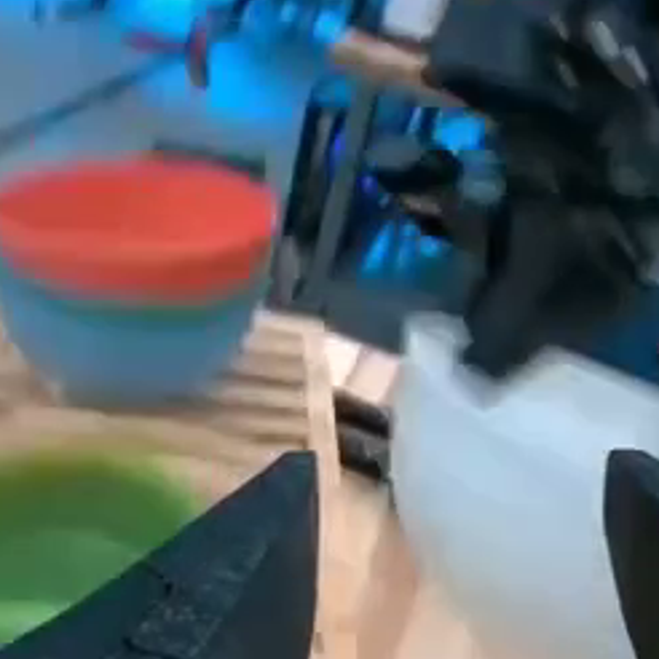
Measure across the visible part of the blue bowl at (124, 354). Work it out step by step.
Actual span: about 12.0 cm
Edges: (3, 325), (240, 346)
Span in the image = sqrt((240 - 3)^2 + (346 - 325)^2) = 238 px
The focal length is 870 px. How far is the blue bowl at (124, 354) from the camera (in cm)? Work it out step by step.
Depth = focal length * actual span / span in the image = 870 * 12.0 / 238 = 43.9 cm
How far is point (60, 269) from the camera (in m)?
0.402
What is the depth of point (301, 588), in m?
0.089
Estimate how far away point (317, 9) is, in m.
4.426
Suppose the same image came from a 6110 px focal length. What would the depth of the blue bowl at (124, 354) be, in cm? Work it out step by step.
Depth = focal length * actual span / span in the image = 6110 * 12.0 / 238 = 308.1 cm
